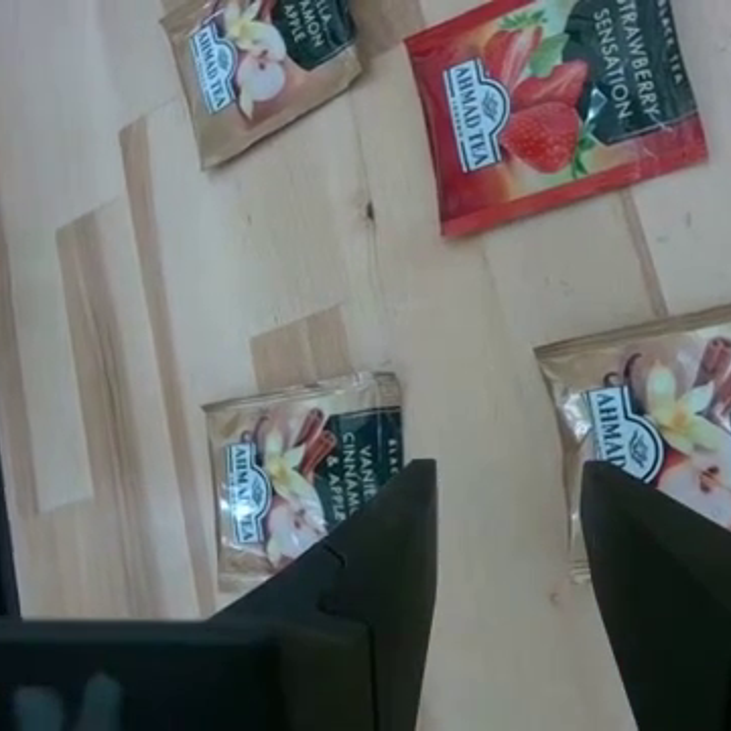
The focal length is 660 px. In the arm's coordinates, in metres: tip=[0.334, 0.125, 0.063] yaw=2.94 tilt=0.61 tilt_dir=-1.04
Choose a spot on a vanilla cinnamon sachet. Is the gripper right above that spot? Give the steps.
Vanilla cinnamon sachet: at (727, 421)
Where the gripper would land: (605, 460)
Error right in the image ≈ 0.032 m
Error up in the image ≈ 0.011 m
Image right, in the arm's axes = (cos(yaw), sin(yaw)) = (cos(2.94), sin(2.94)) = (-0.980, 0.200)
Image up, in the arm's axes = (-sin(yaw), cos(yaw)) = (-0.200, -0.980)
Move = error right × image right + error up × image up = 0.032 × (-0.980, 0.200) + 0.011 × (-0.200, -0.980) = (-0.034, -0.004) m
Target = tip + move = (0.334, 0.125) + (-0.034, -0.004) = (0.300, 0.121) m
Length of the move = √((-0.034)² + (-0.004)²) = 0.034 m
Lined up (within 0.02 m)? 0.034 ≥ 0.02, so no
